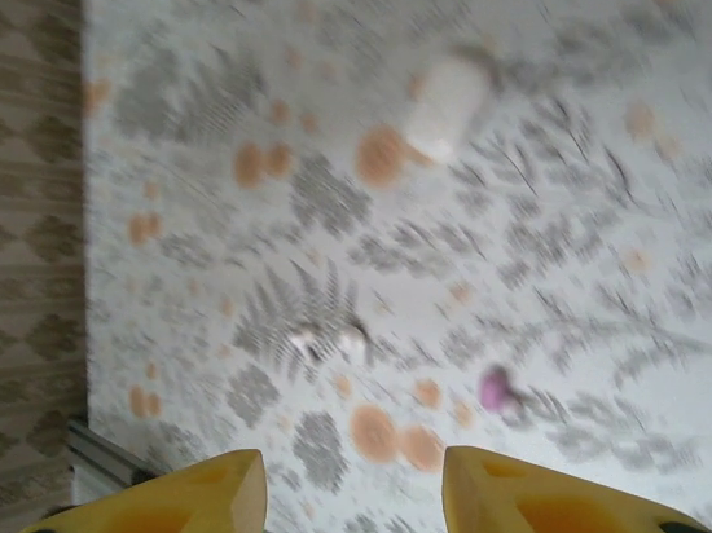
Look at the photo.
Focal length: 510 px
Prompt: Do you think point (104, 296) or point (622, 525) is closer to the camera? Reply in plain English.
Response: Point (622, 525) is closest.

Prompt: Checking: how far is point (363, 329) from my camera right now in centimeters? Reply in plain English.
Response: Point (363, 329) sits about 36.2 cm away.

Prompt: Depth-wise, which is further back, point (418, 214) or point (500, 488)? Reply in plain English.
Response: Point (418, 214) is the more distant one.

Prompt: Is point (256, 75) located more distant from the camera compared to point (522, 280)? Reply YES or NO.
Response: YES

